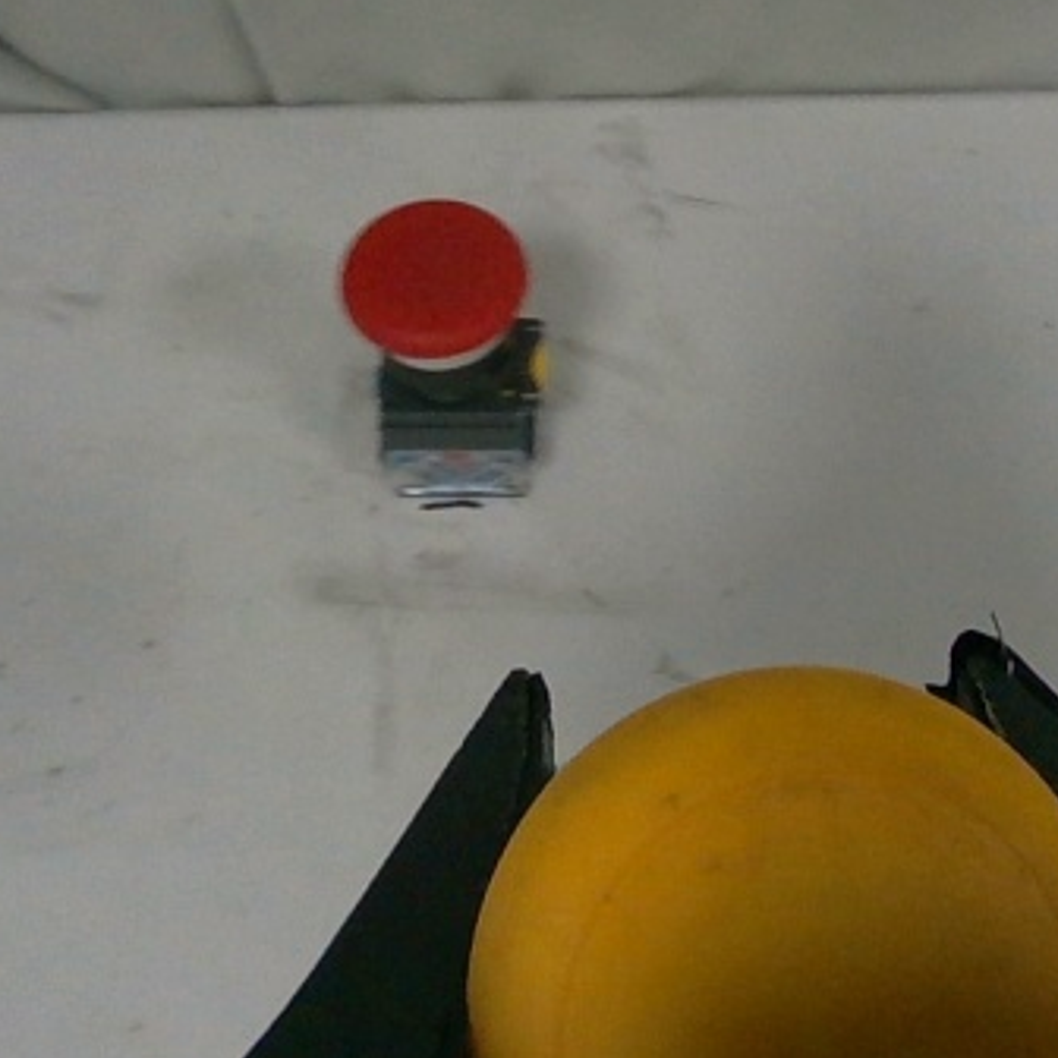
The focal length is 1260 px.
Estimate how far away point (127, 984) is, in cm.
25.4
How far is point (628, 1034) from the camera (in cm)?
6.5
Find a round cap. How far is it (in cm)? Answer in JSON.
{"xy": [795, 911], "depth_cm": 6.7}
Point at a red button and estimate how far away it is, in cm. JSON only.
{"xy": [439, 272], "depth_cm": 25.1}
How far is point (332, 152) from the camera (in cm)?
36.1
